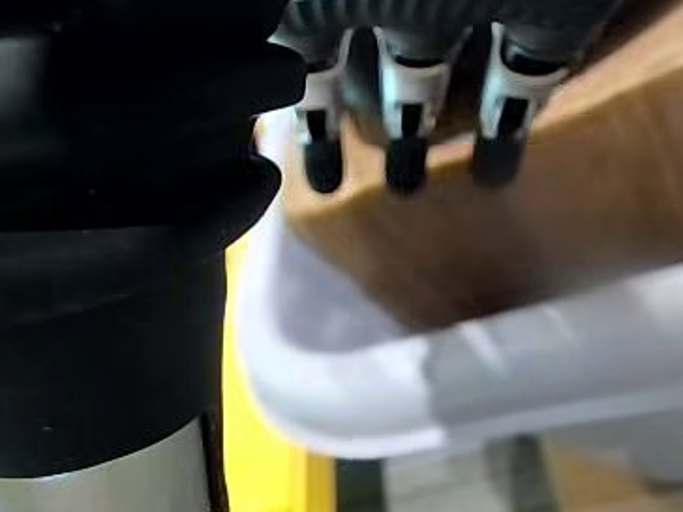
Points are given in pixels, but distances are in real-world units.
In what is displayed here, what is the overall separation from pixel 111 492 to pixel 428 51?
10.5cm

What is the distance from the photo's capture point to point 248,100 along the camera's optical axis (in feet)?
0.20

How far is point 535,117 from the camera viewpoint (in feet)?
0.53

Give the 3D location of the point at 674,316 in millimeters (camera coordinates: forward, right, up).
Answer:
(144, 84, -15)

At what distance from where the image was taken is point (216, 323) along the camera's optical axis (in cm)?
7.3

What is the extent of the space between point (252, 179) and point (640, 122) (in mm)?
135

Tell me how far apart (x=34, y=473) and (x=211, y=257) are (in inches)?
1.26

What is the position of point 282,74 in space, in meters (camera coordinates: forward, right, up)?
(0.065, -0.007, 0.021)

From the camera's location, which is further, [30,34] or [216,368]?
[216,368]

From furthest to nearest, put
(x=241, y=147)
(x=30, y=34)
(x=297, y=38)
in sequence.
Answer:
(x=297, y=38)
(x=241, y=147)
(x=30, y=34)

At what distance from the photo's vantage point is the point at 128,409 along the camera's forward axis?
0.07 metres

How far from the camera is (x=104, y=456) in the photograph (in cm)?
6.8

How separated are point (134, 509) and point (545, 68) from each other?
11.7 cm

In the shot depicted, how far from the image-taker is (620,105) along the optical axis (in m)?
0.16

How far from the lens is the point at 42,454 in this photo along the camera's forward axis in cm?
6.4

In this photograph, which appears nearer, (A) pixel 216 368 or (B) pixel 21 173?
(B) pixel 21 173

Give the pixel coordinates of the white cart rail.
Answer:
(599, 364)

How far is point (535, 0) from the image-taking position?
0.284ft
